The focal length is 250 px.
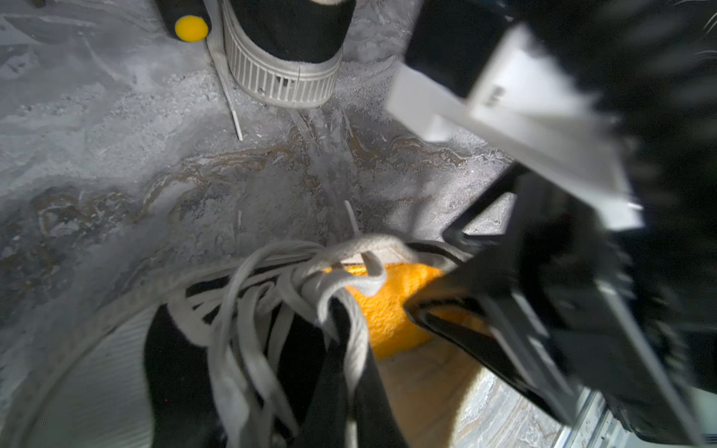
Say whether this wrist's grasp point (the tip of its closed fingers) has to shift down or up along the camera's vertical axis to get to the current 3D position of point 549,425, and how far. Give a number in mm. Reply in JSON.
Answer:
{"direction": "down", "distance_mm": 151}

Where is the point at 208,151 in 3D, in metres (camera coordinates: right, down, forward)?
(-0.094, -0.037, 0.164)

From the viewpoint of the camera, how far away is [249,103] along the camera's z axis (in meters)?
0.177

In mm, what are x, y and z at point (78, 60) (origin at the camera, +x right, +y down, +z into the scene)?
(-158, -82, 144)

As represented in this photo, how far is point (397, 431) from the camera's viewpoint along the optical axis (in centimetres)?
5.7

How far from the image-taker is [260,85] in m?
0.156

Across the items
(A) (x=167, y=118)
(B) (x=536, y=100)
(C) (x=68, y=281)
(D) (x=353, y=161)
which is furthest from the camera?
(D) (x=353, y=161)

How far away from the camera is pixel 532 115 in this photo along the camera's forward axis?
0.062 meters

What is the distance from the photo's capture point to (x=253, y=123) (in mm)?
176

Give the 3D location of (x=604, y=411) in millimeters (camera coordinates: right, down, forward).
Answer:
(283, 211, 282)

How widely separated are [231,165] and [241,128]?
2.6cm

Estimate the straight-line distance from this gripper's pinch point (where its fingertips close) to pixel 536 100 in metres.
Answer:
0.094

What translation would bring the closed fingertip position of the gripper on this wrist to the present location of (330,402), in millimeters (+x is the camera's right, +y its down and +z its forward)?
(-6, -4, -31)

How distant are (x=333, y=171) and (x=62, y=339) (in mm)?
175

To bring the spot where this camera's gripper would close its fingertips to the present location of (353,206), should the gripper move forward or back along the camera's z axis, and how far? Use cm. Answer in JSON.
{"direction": "forward", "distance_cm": 10.3}

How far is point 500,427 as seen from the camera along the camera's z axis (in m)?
0.230

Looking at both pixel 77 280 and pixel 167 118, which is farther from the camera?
pixel 167 118

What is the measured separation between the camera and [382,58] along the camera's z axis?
0.735ft

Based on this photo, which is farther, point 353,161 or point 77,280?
point 353,161

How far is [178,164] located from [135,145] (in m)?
0.024

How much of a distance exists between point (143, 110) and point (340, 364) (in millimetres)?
177

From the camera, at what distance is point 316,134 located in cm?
19.3

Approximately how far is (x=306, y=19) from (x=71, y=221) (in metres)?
0.161

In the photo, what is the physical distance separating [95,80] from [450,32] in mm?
195

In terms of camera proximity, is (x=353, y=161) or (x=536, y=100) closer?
(x=536, y=100)

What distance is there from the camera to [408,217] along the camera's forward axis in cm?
21.6

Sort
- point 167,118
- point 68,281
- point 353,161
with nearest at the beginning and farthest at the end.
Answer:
point 68,281 → point 167,118 → point 353,161
